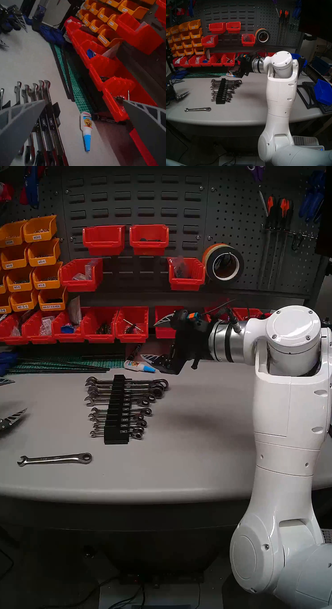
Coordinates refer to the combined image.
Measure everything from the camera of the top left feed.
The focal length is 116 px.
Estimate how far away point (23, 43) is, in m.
0.462
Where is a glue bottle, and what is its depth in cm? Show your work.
Position in the image: (86, 128)
Edge pixels: (85, 111), (87, 151)
Apparent size = √((87 - 85)² + (151 - 111)²) = 40 px
Real size ≈ 10.7 cm
Depth = focal length × real size / apparent size = 116 × 10.7 / 40 = 31.0 cm
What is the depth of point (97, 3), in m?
0.635
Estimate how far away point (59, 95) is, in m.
0.365
